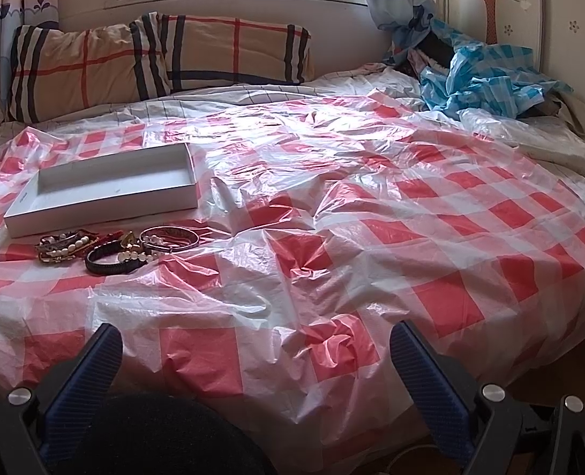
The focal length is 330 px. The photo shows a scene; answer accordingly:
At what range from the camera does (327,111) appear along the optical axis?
0.847 m

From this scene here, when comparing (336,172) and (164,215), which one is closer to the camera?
(164,215)

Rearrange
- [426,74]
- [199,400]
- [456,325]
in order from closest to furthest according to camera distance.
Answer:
[199,400] → [456,325] → [426,74]

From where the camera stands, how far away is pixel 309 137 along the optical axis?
0.681 meters

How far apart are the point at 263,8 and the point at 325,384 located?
139.5 centimetres

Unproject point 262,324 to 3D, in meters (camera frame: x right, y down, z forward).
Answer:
(-0.022, 0.068, 0.251)

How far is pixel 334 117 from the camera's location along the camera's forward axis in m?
0.806

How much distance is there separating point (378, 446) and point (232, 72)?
3.919 feet

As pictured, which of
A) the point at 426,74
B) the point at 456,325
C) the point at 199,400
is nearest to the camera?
the point at 199,400

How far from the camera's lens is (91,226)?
0.380 meters

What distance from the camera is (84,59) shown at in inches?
33.77

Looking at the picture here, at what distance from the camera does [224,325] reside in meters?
0.239

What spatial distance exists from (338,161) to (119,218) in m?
0.350

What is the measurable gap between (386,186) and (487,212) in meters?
0.156

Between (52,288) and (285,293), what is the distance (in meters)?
0.225

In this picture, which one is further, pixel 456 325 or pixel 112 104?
pixel 112 104

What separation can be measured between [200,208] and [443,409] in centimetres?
39.9

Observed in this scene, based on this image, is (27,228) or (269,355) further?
(27,228)

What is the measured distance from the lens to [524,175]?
0.502m

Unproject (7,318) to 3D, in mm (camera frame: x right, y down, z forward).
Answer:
(-227, 67, 186)

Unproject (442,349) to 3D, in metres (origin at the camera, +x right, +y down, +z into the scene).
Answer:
(0.125, 0.090, 0.239)

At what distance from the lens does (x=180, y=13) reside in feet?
3.397

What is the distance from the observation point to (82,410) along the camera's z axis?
7.1 cm
